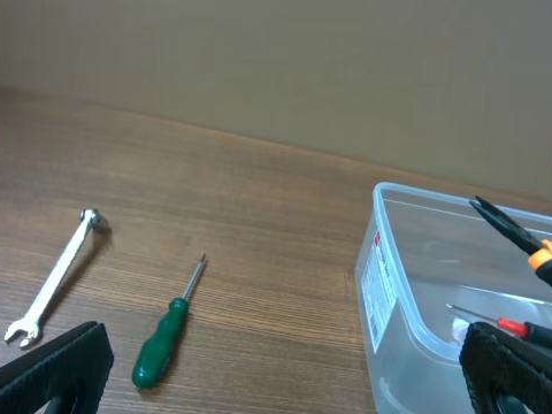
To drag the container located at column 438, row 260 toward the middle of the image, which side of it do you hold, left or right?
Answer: left
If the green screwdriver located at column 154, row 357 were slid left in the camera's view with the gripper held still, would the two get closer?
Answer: no
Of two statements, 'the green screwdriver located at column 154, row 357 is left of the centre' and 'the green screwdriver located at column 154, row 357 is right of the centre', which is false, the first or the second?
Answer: the second
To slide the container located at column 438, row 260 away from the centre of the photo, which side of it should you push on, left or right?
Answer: left
